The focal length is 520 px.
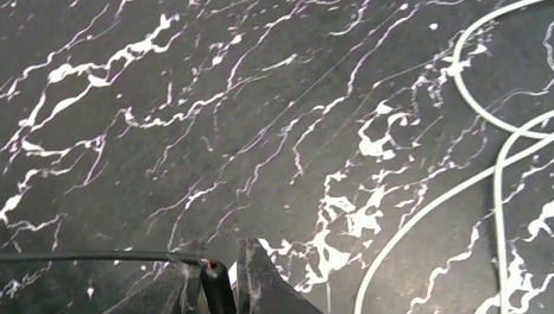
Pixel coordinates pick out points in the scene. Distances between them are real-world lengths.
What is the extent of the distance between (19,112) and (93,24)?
3.71 inches

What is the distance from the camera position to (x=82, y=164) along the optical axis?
15.37 inches

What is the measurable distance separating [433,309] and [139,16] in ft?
1.033

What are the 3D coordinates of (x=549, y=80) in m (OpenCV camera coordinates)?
(0.188, -0.052, 0.370)

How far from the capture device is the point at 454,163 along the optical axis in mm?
360

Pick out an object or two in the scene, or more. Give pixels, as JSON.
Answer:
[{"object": "pale cable", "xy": [551, 124]}, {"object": "band", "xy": [39, 256]}]

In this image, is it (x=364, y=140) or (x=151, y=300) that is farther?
(x=364, y=140)

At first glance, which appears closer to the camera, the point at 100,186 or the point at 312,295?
the point at 312,295

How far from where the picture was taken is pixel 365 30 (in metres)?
0.396

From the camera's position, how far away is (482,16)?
389 millimetres

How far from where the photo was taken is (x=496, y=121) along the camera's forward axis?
0.363 meters

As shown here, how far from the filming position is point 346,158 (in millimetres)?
370

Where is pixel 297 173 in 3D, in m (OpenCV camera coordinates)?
(0.014, 0.012, 0.370)

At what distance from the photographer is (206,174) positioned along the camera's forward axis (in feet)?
1.238

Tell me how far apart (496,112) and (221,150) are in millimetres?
195

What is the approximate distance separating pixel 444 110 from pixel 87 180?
0.267m

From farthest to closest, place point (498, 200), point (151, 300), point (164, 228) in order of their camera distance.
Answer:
point (164, 228), point (498, 200), point (151, 300)

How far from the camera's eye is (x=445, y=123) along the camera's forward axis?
36.9 cm
